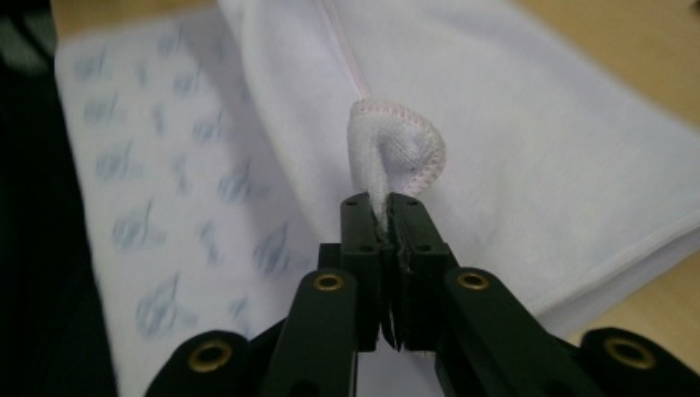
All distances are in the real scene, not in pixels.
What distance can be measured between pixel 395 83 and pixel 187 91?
0.15 metres

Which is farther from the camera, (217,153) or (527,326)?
(217,153)

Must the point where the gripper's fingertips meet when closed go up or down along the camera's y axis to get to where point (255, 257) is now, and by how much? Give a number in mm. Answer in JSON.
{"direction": "down", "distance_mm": 24}

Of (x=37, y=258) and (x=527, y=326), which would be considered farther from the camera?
(x=37, y=258)

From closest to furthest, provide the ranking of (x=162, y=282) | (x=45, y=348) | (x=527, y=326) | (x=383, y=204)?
(x=527, y=326)
(x=383, y=204)
(x=162, y=282)
(x=45, y=348)

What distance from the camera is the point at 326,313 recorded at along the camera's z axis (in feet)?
0.20

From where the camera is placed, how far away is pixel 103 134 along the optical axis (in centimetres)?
23.1

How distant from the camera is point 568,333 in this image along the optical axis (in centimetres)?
17.5

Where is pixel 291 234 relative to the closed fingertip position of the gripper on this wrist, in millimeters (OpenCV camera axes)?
(-40, 13, 82)

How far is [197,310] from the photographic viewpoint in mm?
172

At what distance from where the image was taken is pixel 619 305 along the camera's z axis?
0.609ft

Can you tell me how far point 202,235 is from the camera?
0.19m

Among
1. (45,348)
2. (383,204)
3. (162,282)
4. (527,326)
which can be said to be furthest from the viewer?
(45,348)

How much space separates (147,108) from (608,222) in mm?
294

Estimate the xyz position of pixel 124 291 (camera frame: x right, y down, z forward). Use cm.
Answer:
(-11.2, 4.7, 17.8)

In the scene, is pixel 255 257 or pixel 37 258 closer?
pixel 255 257

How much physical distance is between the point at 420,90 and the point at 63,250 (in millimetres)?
271

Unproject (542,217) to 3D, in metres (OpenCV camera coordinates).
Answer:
(0.108, 0.011, 0.200)

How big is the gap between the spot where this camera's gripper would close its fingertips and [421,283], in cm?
4.0

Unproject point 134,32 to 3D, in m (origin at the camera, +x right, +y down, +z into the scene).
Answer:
(-0.172, -0.133, 0.285)

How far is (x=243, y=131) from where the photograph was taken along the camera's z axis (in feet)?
0.76

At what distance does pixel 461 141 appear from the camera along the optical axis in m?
0.22

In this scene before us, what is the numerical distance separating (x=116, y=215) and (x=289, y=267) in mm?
103

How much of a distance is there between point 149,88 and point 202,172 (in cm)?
9.1

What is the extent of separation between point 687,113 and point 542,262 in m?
0.17

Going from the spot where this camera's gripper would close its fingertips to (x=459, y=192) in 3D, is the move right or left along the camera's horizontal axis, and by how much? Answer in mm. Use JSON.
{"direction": "right", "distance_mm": 54}

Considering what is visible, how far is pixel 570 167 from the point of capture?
0.710 ft
